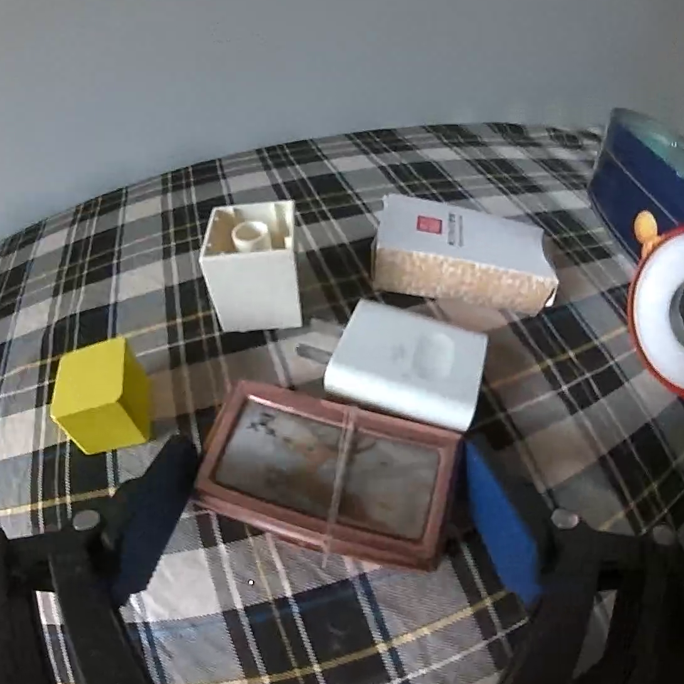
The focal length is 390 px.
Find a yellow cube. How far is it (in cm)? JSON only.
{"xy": [101, 399], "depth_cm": 10.3}
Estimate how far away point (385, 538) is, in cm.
8.9
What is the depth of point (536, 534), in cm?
6.6
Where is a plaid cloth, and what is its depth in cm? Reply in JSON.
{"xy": [359, 651], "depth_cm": 8.2}
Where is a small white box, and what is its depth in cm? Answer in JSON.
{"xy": [254, 286], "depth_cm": 12.8}
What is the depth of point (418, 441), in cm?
10.4
